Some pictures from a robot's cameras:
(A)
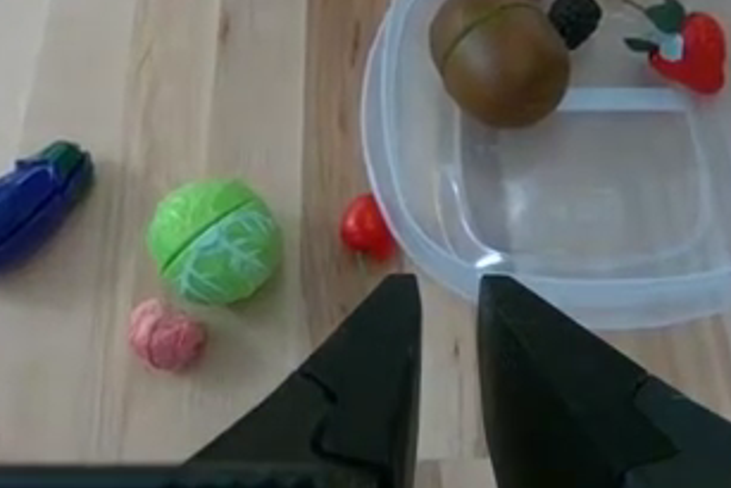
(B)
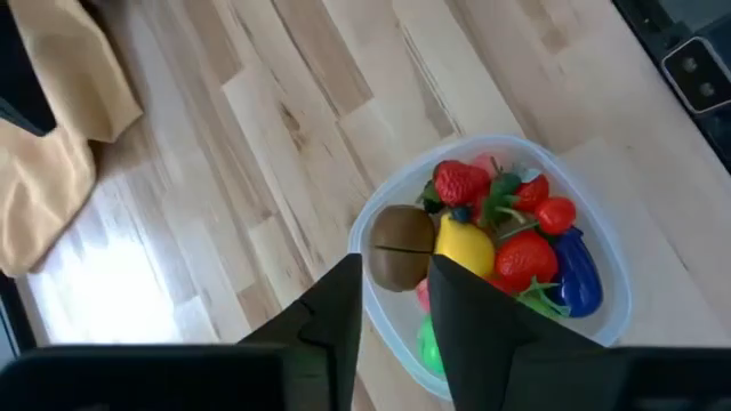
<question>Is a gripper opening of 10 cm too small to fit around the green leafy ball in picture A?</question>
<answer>no</answer>
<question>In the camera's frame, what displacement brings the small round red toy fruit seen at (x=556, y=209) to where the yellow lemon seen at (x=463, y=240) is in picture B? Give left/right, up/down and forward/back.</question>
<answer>5.5 cm to the left / 2.1 cm down / 1.7 cm forward</answer>
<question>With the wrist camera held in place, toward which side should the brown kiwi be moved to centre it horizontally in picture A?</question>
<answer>left</answer>
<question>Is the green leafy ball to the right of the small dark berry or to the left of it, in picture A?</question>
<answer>left</answer>
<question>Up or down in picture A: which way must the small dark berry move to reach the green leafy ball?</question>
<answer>down</answer>
